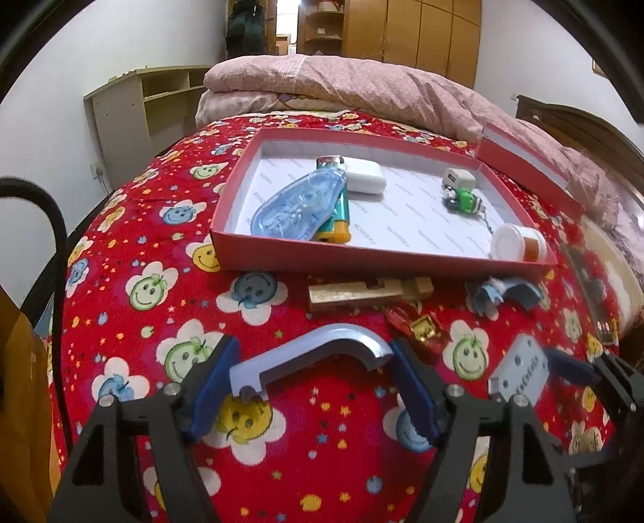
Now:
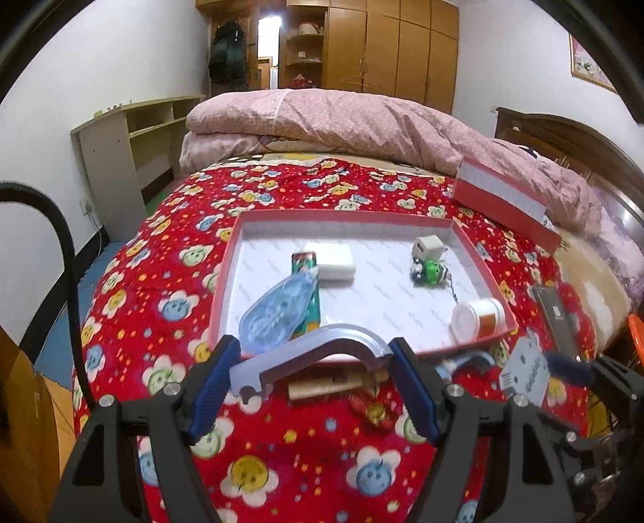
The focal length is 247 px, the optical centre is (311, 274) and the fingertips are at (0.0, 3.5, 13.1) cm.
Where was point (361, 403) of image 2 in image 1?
[401, 319]
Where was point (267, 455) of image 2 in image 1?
[273, 388]
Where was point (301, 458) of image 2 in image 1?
[321, 394]
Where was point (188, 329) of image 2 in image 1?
[189, 232]
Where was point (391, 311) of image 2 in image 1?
[426, 229]
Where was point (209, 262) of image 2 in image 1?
[223, 174]
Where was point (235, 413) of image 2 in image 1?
[234, 325]
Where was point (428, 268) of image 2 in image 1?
[462, 194]
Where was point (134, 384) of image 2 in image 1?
[114, 292]
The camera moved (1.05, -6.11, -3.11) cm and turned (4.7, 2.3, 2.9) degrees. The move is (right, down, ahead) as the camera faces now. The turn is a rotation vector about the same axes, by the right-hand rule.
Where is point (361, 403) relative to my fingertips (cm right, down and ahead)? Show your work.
In image 1: (401, 319)
Lens distortion: too large to triangulate
Estimated depth ≈ 16.4 cm
Right of the camera ≈ 3.7 cm
Down from the camera ≈ 9.6 cm
Offset = (right, down, depth) − fingertips = (3.7, 9.6, 16.4) − (0.0, 3.5, 13.1) = (3.7, 6.1, 3.3) cm
Between the fingers? no
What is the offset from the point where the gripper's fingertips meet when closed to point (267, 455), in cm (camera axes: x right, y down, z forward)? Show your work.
In image 1: (273, 388)
Lens distortion: too large to triangulate
Estimated depth ≈ 13.6 cm
Right of the camera ≈ -3.0 cm
Down from the camera ≈ 12.5 cm
Offset = (right, down, depth) − fingertips = (-3.0, 12.5, 13.6) − (0.0, 3.5, 13.1) = (-3.0, 9.0, 0.5) cm
Between the fingers? no
